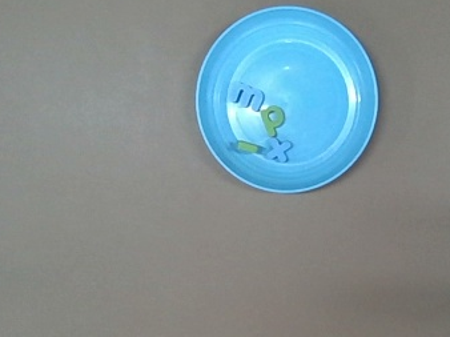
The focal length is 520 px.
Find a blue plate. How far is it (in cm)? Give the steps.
Position in the image: (286, 84)
Edges: (287, 7), (287, 192)
Size in the image = 192 - 7 = 185 px
Actual size ≈ 19.9 cm
Depth = focal length × actual size / size in the image = 520 × 19.9 / 185 = 55.9 cm
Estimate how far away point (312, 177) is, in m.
0.581
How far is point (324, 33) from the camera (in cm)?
55.7
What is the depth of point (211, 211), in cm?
60.7
